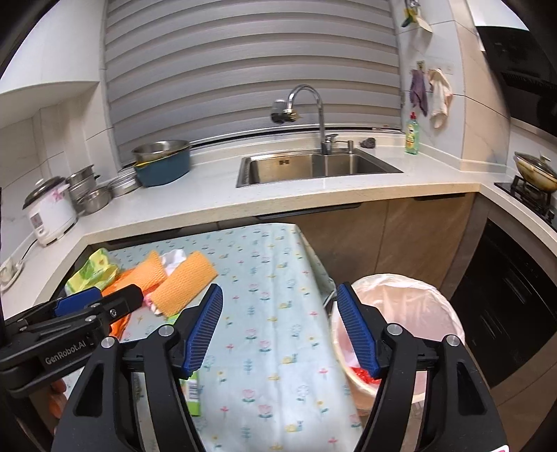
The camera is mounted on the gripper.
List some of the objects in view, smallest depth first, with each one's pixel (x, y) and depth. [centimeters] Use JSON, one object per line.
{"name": "orange cloth", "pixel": [150, 273], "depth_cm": 34.1}
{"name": "white trash bin", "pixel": [417, 306], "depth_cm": 36.2}
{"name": "orange cloth", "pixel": [192, 275], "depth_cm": 37.1}
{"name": "chrome faucet", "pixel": [282, 111], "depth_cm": 70.0}
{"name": "purple towel", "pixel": [418, 93], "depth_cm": 75.3}
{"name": "blue plastic basin", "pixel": [165, 170], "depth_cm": 76.2}
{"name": "stainless steel pot", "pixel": [126, 181], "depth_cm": 78.2}
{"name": "stainless steel pot", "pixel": [156, 150], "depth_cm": 84.2}
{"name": "green dish soap bottle", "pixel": [412, 142], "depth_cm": 87.1}
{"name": "stainless steel sink", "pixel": [267, 168], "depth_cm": 98.1}

